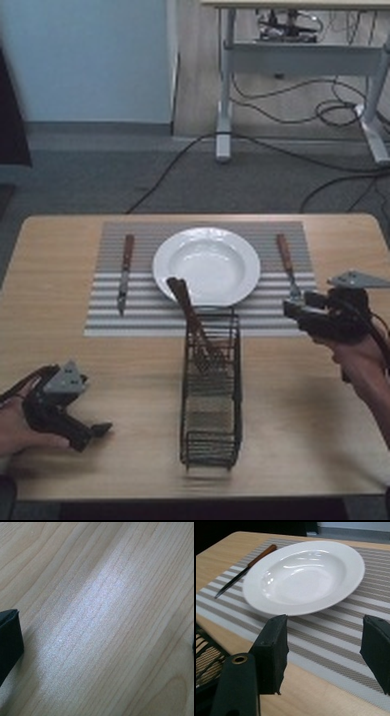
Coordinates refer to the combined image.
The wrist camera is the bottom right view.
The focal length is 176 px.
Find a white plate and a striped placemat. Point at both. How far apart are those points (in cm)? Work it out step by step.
White plate: at (304, 577), depth ≈ 34.0 cm
Striped placemat: at (381, 586), depth ≈ 29.6 cm
Gap across the image ≈ 13.3 cm
Depth gap = 34.0 - 29.6 = 4.4 cm
Total distance = √(gap across the image² + depth gap²) = √(13.3² + 4.4²) = 14.0 cm
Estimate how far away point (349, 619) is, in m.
0.260
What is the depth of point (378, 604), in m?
0.269
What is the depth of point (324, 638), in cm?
24.6
